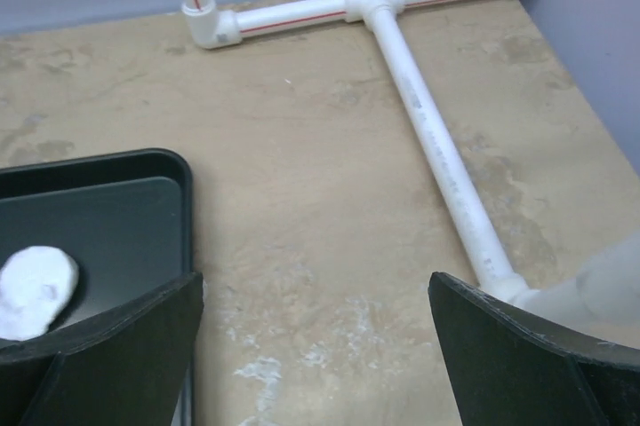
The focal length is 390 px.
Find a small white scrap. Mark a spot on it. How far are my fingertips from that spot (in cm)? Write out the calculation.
Where the fingertips would meet: pixel (315, 286), depth ≈ 14.8 cm
Small white scrap: pixel (36, 279), depth ≈ 29.2 cm
Forward = object depth - fingertip depth = 29.2 - 14.8 = 14.4 cm
Right of the fingertips ≈ -21.5 cm
Down from the fingertips ≈ 2.0 cm
Straight-line distance = √(forward² + right² + down²) = √(14.4² + (-21.5)² + 2.0²) = 26.0 cm
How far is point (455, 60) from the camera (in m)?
0.404
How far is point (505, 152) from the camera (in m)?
0.350
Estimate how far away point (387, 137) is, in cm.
36.1
